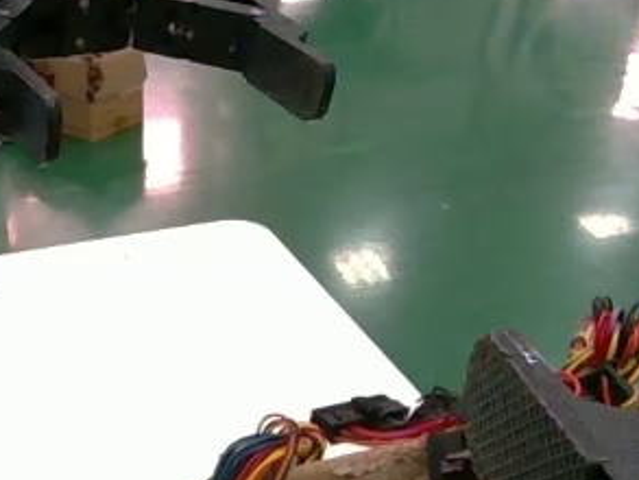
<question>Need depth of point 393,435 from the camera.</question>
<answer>Depth: 0.48 m.</answer>
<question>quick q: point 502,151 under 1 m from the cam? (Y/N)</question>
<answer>N.</answer>
